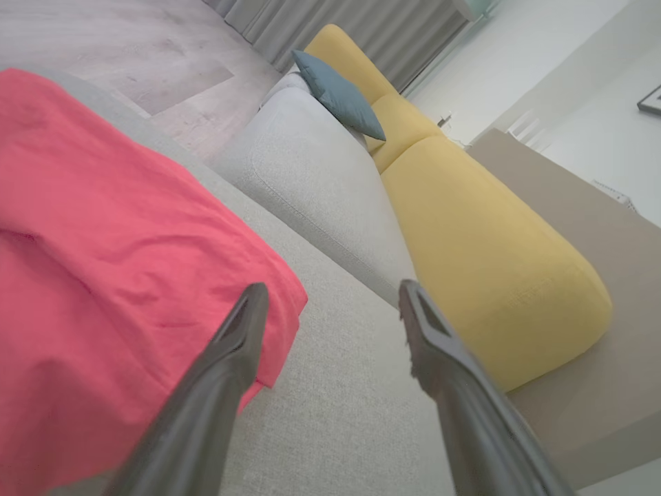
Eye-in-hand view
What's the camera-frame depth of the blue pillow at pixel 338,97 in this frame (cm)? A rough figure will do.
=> 162
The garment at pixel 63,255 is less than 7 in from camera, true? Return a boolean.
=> true
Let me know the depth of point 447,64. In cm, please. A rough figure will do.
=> 295
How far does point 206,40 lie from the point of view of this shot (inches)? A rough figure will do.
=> 88
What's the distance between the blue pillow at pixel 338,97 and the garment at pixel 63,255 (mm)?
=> 1662
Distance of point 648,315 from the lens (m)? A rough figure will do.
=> 0.77
